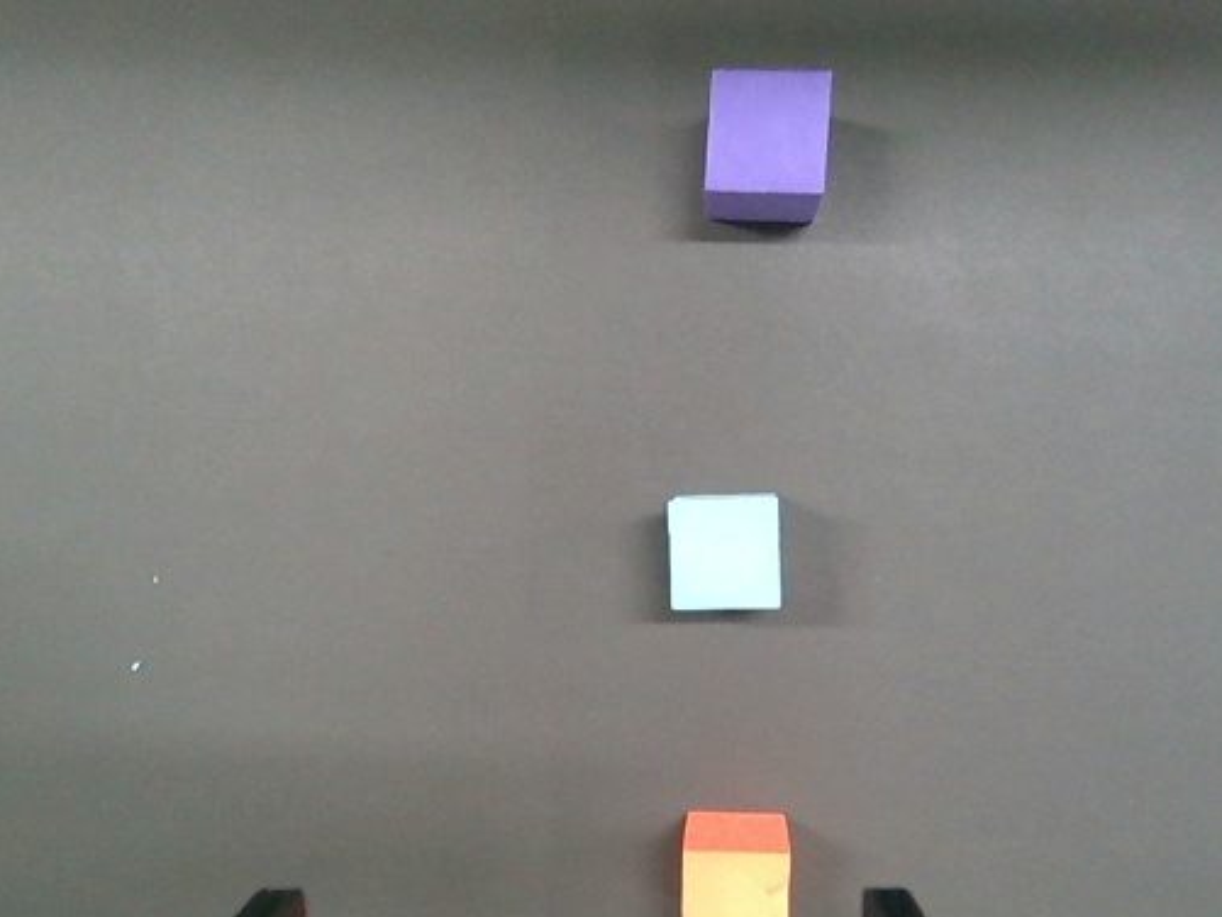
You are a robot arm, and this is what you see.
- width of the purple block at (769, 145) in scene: 2.4 inches
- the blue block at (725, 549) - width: 2.4 inches
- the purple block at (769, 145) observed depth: 18.6 inches
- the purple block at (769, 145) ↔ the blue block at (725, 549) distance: 8.2 inches
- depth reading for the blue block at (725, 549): 20.6 inches
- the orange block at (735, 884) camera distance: 20.8 inches
